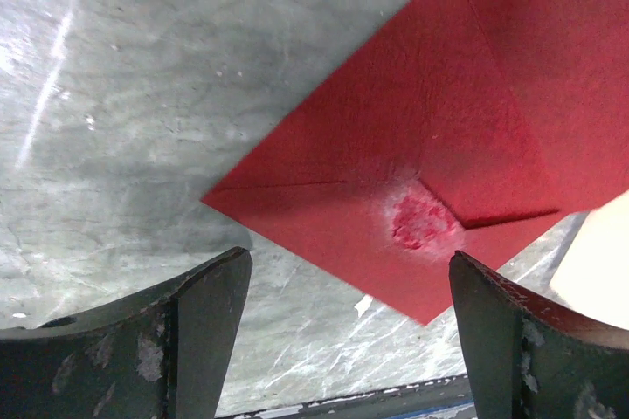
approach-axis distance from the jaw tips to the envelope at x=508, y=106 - 4.8 centimetres.
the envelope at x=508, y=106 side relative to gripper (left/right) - Right.
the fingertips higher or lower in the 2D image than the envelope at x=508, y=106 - Lower.
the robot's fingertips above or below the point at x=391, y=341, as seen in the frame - Above.
